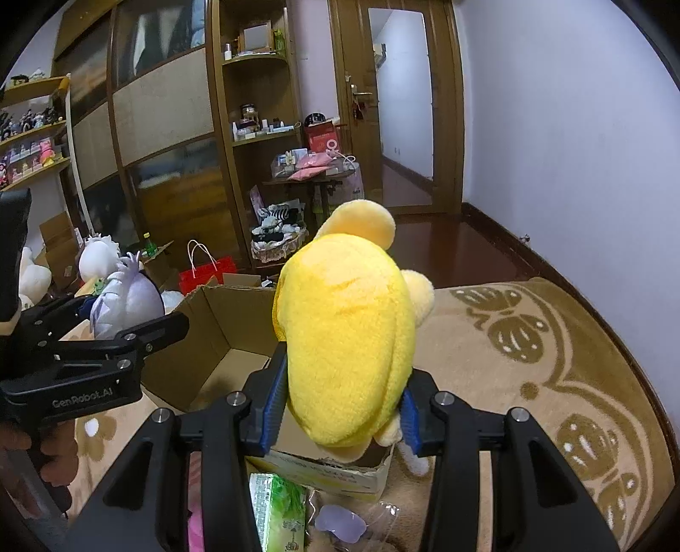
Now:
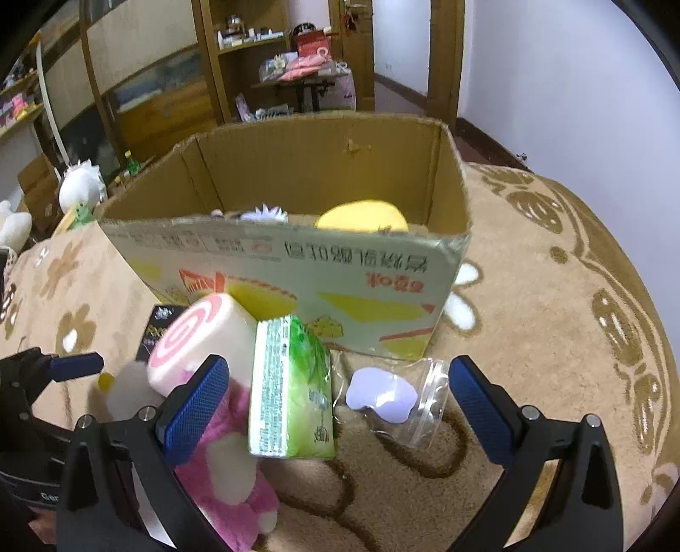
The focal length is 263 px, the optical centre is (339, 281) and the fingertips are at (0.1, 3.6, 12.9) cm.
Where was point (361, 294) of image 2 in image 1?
[318, 476]
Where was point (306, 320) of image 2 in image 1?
[286, 474]
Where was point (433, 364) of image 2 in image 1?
[384, 505]
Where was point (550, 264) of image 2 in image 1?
[517, 404]
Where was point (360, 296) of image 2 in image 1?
[318, 477]
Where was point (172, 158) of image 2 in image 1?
[181, 306]
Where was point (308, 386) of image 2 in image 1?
[283, 519]
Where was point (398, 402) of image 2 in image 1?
[351, 530]
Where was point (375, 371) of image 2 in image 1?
[337, 508]
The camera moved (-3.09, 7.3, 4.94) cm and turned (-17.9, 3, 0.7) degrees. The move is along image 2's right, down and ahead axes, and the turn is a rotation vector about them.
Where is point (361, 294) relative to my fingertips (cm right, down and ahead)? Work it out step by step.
Same point in image 1: (318, 476)
Lens distortion: too large to triangulate
Depth by eye ≈ 11.7 cm
Right of the camera = (x - centre x) * depth / focal length = (361 - 339) * 11.7 / 263 = 1.0 cm
Down from the camera = (y - centre y) * depth / focal length = (294 - 281) * 11.7 / 263 = 0.6 cm
From the fingertips = (right, down, depth) - fingertips = (1.0, 0.6, 11.7) - (0.1, 3.6, 12.9) = (0.9, -3.0, -1.2) cm
Between the fingers? no
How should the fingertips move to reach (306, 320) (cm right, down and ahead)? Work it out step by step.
Same point in image 1: (286, 474)
Lens distortion: too large to triangulate
Depth by eye ≈ 15.3 cm
Right of the camera = (x - centre x) * depth / focal length = (306 - 339) * 15.3 / 263 = -1.9 cm
Down from the camera = (y - centre y) * depth / focal length = (320 - 281) * 15.3 / 263 = 2.3 cm
From the fingertips = (right, down, depth) - fingertips = (-1.9, 2.3, 15.3) - (0.1, 3.6, 12.9) = (-2.0, -1.3, 2.4) cm
Between the fingers? no
